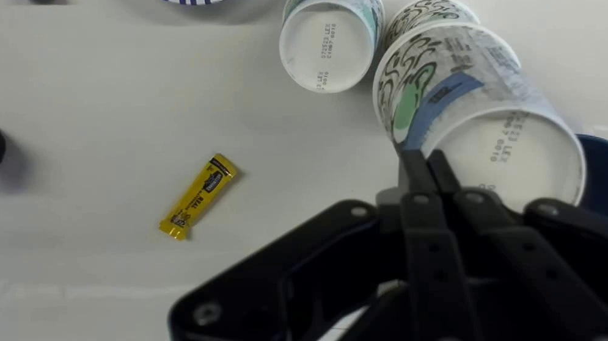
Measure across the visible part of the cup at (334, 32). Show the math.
Actual size ≈ 6.2 cm
Edge pixels: (283, 16), (375, 46)
Size in pixels = √((375 − 283)² + (46 − 16)²) = 97 px
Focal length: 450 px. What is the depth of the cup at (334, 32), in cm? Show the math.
Distance from the camera = focal length × actual size ÷ size in pixels = 450 × 6.2 ÷ 97 = 28.8 cm
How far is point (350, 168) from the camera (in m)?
0.443
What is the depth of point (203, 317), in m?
0.084
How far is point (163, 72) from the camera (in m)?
0.410
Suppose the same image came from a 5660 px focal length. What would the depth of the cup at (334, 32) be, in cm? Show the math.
Distance from the camera = focal length × actual size ÷ size in pixels = 5660 × 6.2 ÷ 97 = 361.8 cm
